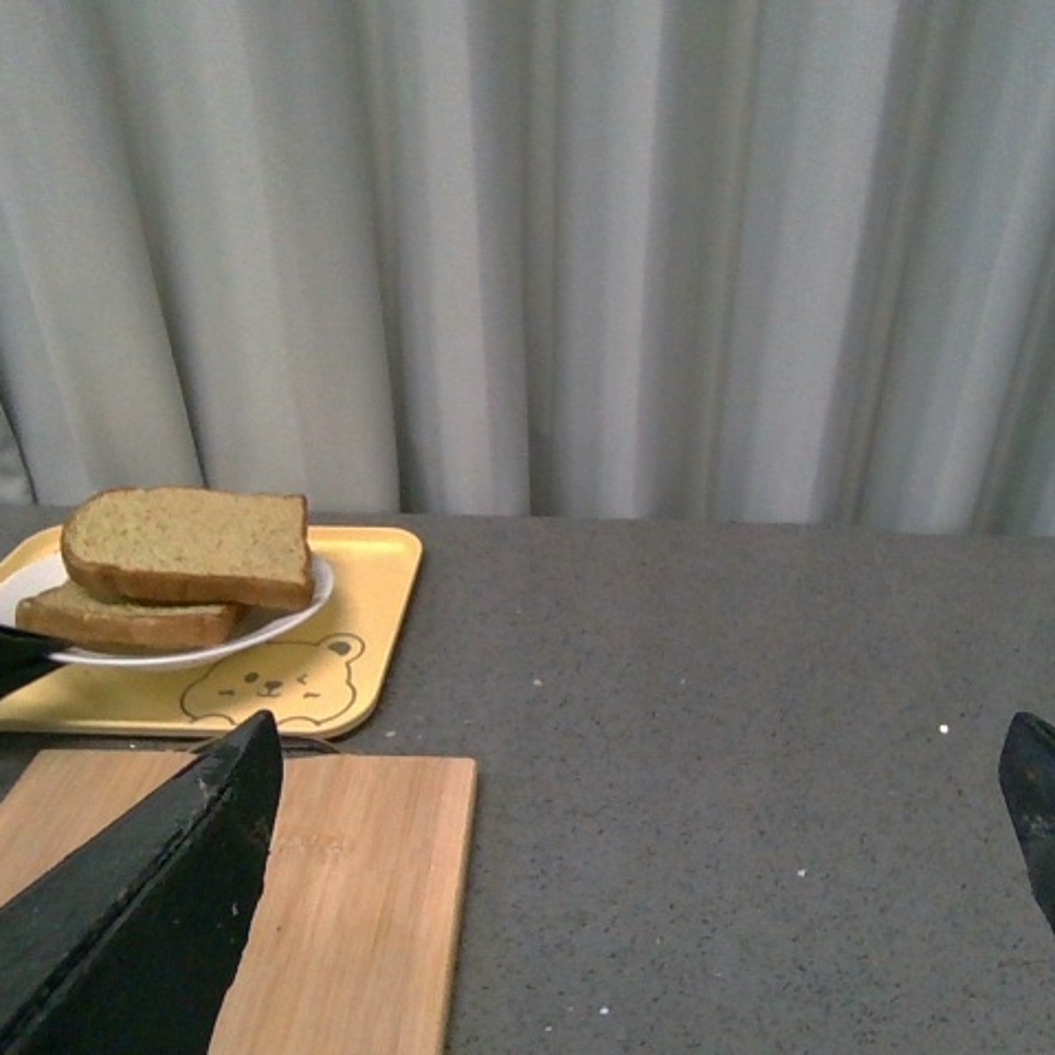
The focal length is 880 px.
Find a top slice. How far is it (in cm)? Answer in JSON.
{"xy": [141, 543], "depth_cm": 52.6}
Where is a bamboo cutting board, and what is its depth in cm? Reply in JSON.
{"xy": [352, 946], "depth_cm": 36.4}
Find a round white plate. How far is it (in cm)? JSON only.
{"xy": [264, 625], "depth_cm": 53.8}
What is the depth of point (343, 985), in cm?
34.7
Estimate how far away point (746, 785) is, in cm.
46.8
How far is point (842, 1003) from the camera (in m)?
0.362
